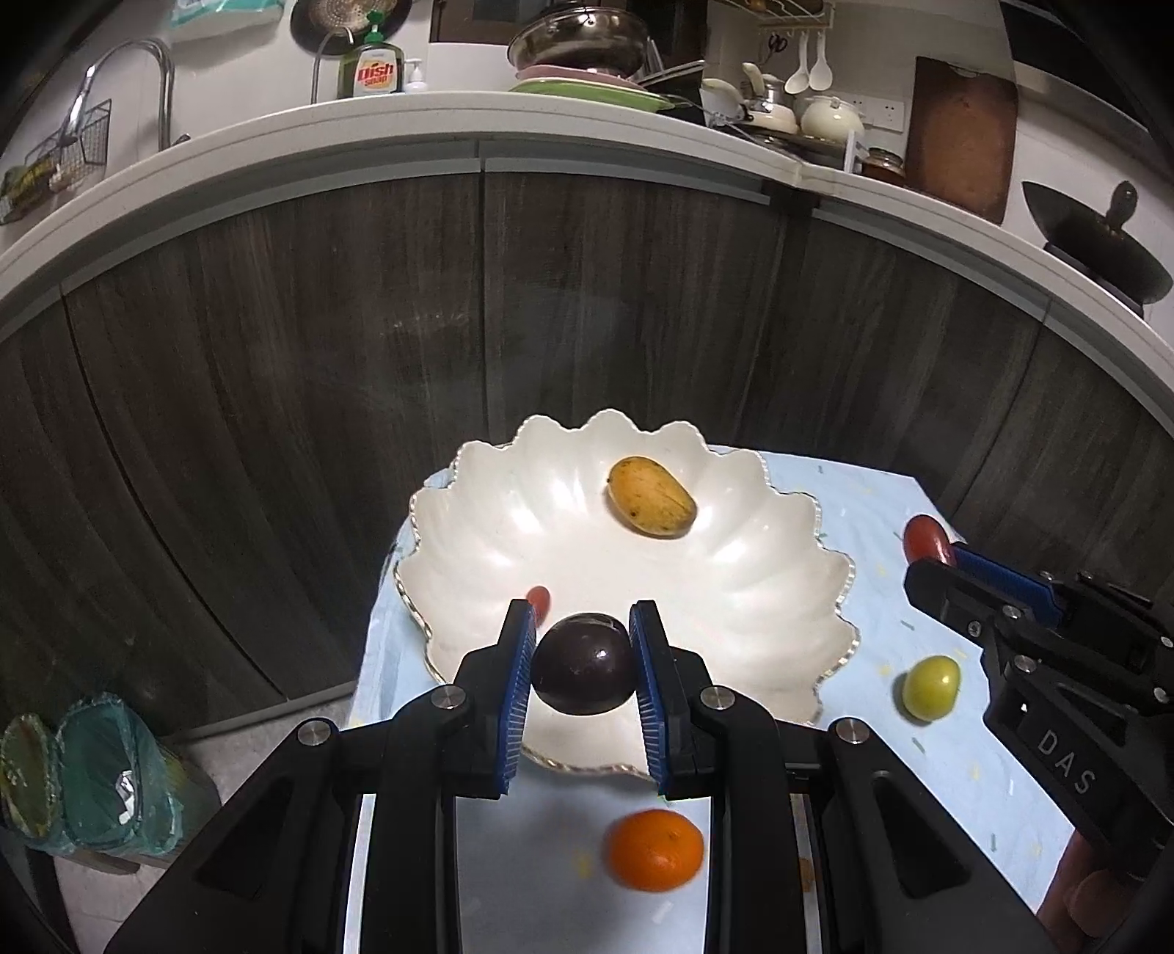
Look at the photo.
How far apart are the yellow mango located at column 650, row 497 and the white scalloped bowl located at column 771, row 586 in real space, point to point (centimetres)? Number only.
11.3
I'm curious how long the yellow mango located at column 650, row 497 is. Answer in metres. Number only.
0.076
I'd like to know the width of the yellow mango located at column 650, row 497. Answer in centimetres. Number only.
5.2
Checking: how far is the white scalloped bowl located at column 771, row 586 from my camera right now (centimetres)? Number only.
30.3
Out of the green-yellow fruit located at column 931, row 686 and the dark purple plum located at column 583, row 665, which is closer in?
dark purple plum
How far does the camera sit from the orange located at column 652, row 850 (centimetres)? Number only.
15.5
